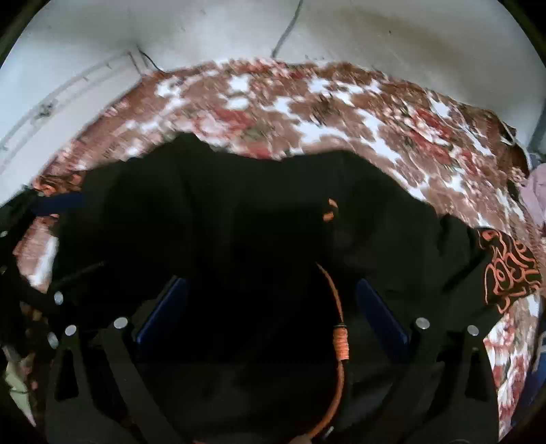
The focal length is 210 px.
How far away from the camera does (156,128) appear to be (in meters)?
0.447

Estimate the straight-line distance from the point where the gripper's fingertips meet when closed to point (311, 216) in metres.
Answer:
0.112

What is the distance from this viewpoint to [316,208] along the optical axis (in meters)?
0.227

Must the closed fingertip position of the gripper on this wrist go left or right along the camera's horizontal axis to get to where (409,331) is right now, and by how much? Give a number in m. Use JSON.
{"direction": "right", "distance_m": 0.054}

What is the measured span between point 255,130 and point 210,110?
0.565ft

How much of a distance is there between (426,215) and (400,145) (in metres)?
0.249

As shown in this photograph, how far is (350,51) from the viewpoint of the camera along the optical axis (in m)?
0.550

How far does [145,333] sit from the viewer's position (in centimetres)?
6.6

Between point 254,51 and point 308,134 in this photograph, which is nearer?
point 308,134

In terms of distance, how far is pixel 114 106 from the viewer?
0.601 metres

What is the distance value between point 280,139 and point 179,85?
0.571m

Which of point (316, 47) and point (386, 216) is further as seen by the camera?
point (316, 47)

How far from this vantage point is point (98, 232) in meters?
0.228

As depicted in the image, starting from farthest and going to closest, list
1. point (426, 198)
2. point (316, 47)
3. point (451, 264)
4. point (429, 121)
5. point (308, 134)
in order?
point (316, 47)
point (429, 121)
point (308, 134)
point (426, 198)
point (451, 264)

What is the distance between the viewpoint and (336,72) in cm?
59.1

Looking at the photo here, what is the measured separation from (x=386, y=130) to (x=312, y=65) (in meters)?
0.433

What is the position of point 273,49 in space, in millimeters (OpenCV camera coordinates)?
(4, -696, 629)

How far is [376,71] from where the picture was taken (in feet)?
1.834

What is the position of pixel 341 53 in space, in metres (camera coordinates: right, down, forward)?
(0.259, -0.640, 0.572)

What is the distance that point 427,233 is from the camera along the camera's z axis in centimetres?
23.4

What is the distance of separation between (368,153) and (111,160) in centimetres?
59.4

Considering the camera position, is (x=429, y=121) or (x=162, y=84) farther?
(x=162, y=84)

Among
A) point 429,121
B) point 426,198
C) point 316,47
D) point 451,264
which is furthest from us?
point 316,47

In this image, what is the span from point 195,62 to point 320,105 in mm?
694

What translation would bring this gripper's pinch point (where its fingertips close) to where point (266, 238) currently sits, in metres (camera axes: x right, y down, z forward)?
(-0.007, -0.020, 0.084)

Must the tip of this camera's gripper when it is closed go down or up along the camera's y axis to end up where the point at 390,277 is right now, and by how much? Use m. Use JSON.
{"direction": "down", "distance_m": 0.023}

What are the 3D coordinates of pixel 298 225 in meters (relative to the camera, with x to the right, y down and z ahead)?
(0.027, 0.003, 0.218)
